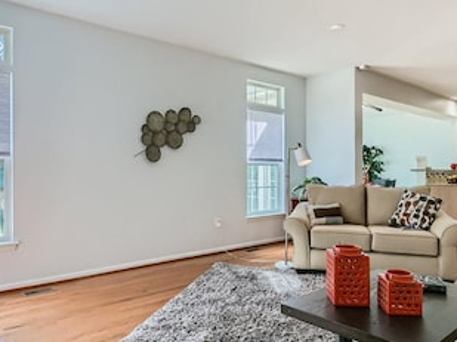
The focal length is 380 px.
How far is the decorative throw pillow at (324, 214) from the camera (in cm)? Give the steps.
Edges: (309, 214), (342, 213)
Physical span ≈ 35.2 cm
Span in pixels = sqrt((342 - 309)^2 + (214 - 213)^2) = 33 px
Distance = focal length * physical span / span in pixels = 380 * 35.2 / 33 = 405.3 cm
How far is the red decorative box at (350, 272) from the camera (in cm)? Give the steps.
Edges: (348, 244), (348, 307)
Physical span ≈ 28.6 cm
Span in pixels = 307 - 244 = 63 px
Distance = focal length * physical span / span in pixels = 380 * 28.6 / 63 = 172.5 cm
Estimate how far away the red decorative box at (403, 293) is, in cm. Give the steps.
Edges: (400, 269), (400, 316)
Physical span ≈ 19.9 cm
Span in pixels = 316 - 269 = 47 px
Distance = focal length * physical span / span in pixels = 380 * 19.9 / 47 = 160.9 cm
